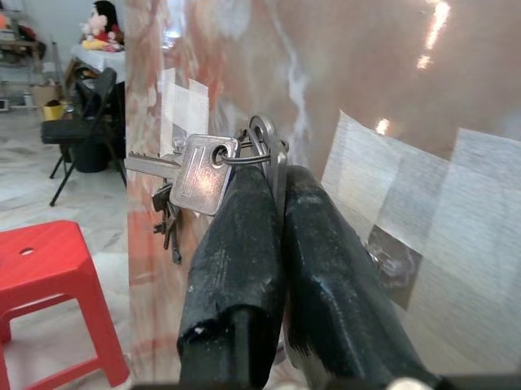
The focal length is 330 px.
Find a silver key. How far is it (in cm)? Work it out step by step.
Pixel: (198, 191)
Endpoints: (192, 210), (215, 136)
Size in the image = √((215 − 192)² + (210 − 136)²) = 77 px
Physical size ≈ 2.6 cm
Depth = focal length × physical size ÷ size in the image = 330 × 2.6 ÷ 77 = 11.1 cm
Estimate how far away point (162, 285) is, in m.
0.377
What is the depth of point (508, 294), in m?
0.093
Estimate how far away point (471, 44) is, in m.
0.094
